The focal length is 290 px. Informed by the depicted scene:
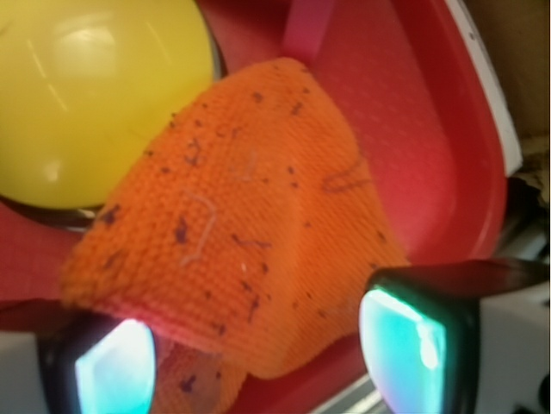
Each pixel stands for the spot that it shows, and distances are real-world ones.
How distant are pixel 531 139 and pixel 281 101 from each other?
18.3 cm

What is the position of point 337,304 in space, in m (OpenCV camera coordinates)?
(0.026, 0.032, 0.096)

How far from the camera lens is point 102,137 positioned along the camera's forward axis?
0.226 ft

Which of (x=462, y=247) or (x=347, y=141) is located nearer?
(x=347, y=141)

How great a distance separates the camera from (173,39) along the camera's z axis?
0.231 ft

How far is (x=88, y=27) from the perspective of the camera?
0.212ft

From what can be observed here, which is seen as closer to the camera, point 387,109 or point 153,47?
point 153,47

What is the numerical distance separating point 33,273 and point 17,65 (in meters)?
0.068

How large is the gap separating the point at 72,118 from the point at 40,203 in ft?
0.073

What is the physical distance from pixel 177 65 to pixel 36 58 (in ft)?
0.112

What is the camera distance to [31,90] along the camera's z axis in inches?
2.49

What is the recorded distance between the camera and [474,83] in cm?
12.5

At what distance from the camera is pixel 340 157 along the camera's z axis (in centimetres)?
8.6

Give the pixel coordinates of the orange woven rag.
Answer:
(250,233)

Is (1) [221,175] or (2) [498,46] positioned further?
(2) [498,46]

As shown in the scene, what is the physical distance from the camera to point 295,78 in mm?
84

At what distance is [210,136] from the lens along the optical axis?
0.224 feet

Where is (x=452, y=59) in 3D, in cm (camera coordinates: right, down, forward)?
(8.9, -7.0, 12.4)
